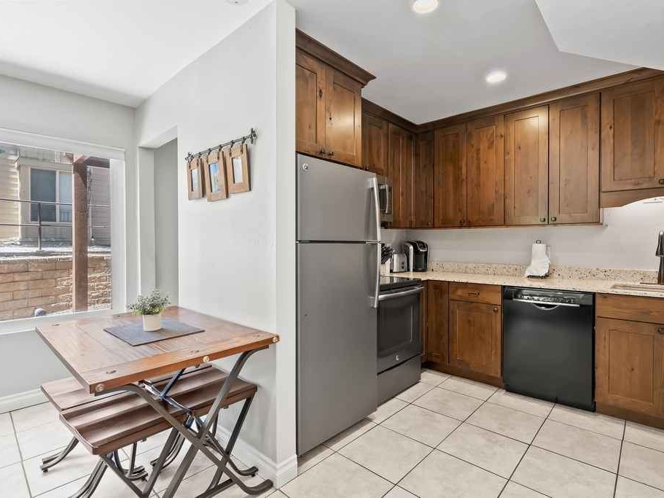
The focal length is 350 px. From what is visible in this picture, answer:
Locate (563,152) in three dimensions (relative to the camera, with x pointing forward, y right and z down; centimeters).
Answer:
(298, 202, -84)

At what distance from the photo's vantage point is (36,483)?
6.50 ft

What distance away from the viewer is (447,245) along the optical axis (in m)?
4.04

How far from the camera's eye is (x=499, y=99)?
3190 millimetres

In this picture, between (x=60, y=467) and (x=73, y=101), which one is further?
(x=73, y=101)

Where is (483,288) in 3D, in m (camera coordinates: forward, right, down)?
(3.06, 1.35, 0.35)

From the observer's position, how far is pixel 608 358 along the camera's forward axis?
2487mm

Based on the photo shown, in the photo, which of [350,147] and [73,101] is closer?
[350,147]

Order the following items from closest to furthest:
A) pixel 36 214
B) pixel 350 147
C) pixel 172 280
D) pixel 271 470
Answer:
pixel 271 470 → pixel 350 147 → pixel 36 214 → pixel 172 280

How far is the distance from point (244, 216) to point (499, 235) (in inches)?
107

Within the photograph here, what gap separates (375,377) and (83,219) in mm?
2943

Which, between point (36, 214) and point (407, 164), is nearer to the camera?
point (36, 214)

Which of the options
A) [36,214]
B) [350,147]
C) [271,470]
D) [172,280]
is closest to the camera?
[271,470]

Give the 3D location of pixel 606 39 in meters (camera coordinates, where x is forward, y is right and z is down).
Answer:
(1.87, 1.51, -1.15)

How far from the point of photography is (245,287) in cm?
213

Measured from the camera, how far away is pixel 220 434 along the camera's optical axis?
233 cm

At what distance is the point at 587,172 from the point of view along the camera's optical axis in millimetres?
2866

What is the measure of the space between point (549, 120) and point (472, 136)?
0.69 meters

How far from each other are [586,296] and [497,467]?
142 centimetres

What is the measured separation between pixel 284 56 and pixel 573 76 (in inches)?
92.1

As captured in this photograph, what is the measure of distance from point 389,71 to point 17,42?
2.51 meters

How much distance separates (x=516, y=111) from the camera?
127 inches

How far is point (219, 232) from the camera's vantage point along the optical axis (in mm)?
2351
